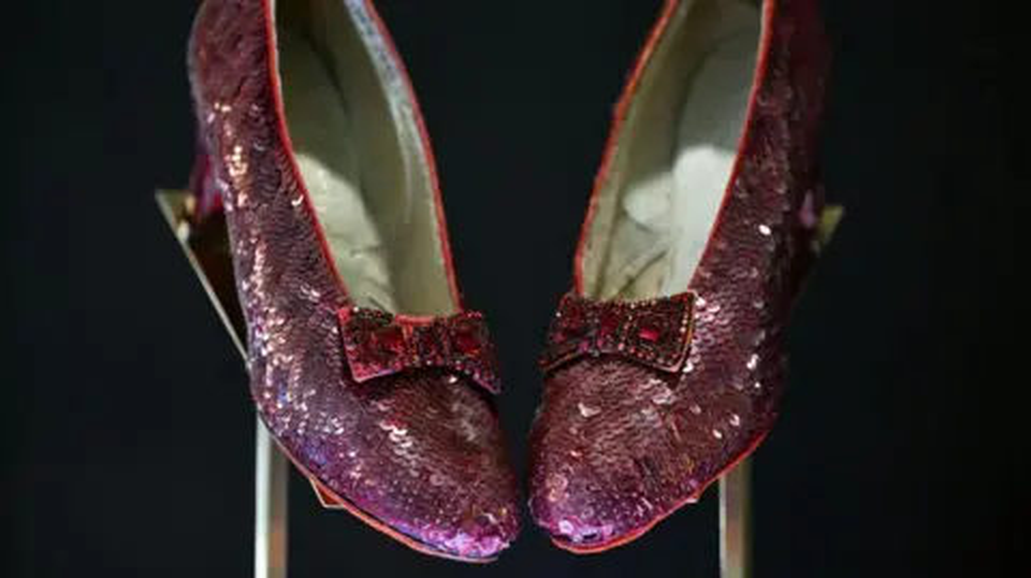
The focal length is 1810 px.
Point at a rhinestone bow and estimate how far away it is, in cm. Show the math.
Pixel: (623, 331)
Edges: (548, 334), (692, 327)
Size in pixels = √((692 − 548)² + (334 − 327)²) = 144 px
Physical size ≈ 4.9 cm
Depth = focal length × physical size ÷ size in pixels = 1810 × 4.9 ÷ 144 = 61.6 cm
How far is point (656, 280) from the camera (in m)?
0.715
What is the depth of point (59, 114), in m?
0.802
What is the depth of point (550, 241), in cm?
84.6
